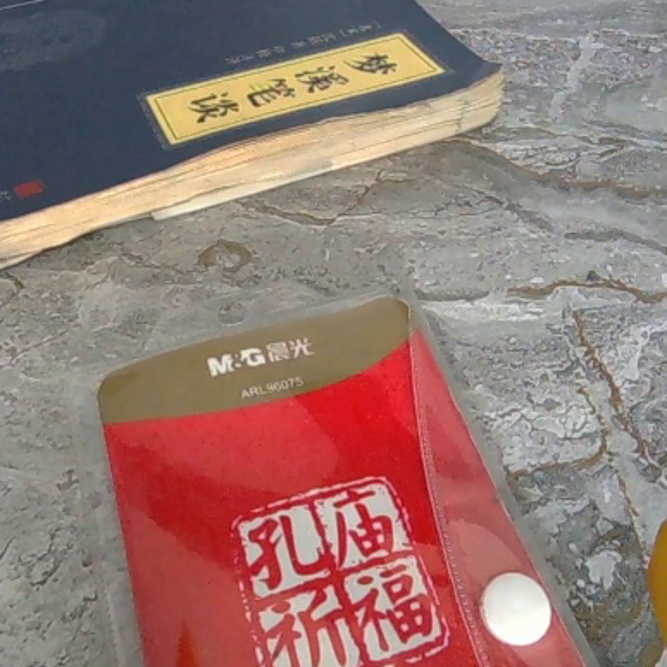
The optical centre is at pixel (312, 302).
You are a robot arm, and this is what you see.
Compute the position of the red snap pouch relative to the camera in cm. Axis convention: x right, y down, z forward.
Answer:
0.7, 5.1, 13.2
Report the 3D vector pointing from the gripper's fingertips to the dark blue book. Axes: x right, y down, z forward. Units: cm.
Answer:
-5.2, -10.8, 12.5
